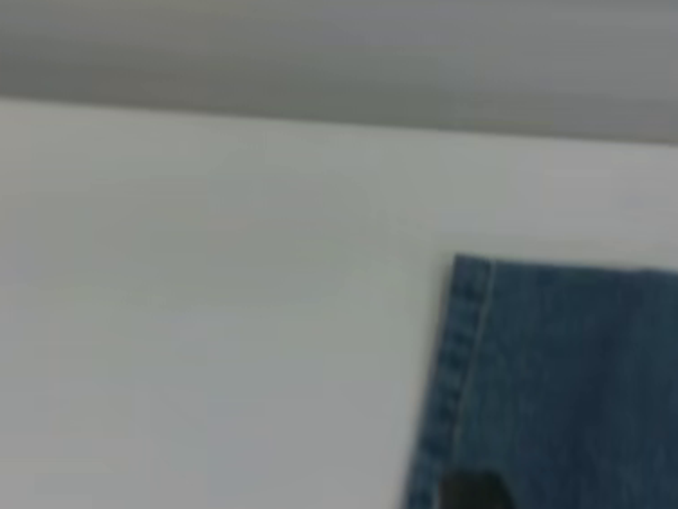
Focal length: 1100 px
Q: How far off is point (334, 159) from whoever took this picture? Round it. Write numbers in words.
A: fifty-four centimetres
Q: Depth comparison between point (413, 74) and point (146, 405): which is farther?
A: point (413, 74)
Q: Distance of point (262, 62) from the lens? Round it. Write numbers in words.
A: fifty-eight centimetres
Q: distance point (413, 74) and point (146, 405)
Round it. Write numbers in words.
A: twenty-four centimetres
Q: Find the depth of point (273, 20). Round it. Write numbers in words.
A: fifty-six centimetres
